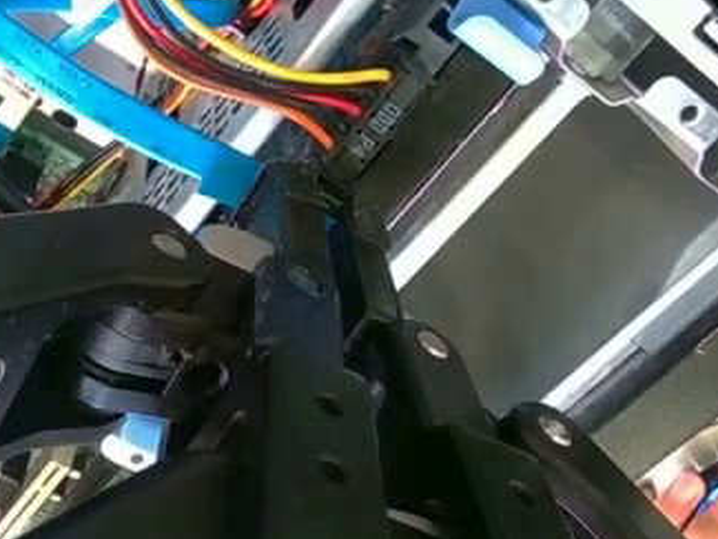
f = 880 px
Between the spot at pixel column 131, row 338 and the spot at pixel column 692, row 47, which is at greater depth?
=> spot at pixel column 692, row 47
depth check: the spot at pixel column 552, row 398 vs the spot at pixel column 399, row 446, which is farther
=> spot at pixel column 552, row 398
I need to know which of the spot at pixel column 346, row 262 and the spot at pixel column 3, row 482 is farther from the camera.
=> spot at pixel column 3, row 482
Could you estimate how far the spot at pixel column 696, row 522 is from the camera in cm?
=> 41.7
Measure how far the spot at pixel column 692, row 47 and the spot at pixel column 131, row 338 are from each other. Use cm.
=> 9.8
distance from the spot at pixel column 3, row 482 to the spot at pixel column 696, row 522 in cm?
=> 30.5
